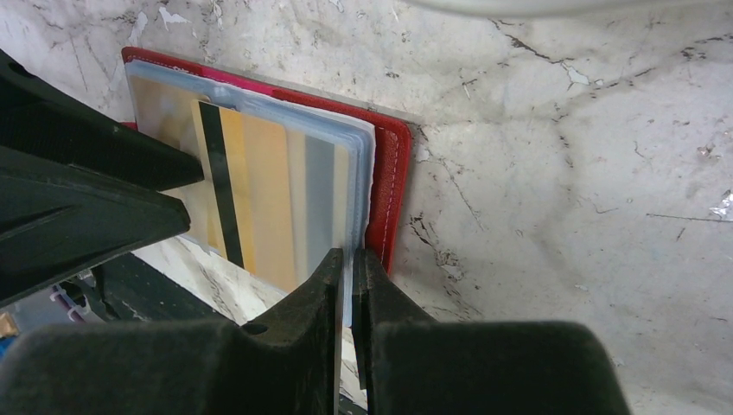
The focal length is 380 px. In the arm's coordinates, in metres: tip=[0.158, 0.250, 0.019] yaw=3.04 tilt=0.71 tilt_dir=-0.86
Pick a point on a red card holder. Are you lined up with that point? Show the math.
Red card holder: at (390, 129)
Spot straight below the gripper: (365, 245)
Gap right in the image ≈ 0.014 m
Gap up in the image ≈ 0.051 m
Image right, in the arm's axes = (cos(yaw), sin(yaw)) = (cos(3.04), sin(3.04)) = (-0.995, 0.101)
Image up, in the arm's axes = (-sin(yaw), cos(yaw)) = (-0.101, -0.995)
Move = gap right * image right + gap up * image up = 0.014 * (-0.995, 0.101) + 0.051 * (-0.101, -0.995) = (-0.019, -0.049) m
New position = tip + move = (0.158, 0.250) + (-0.019, -0.049) = (0.139, 0.201) m
Distance to move = sqrt((-0.019)^2 + (-0.049)^2) = 0.053 m
Lined up (within 0.02 m)? 0.053 >= 0.02, so no
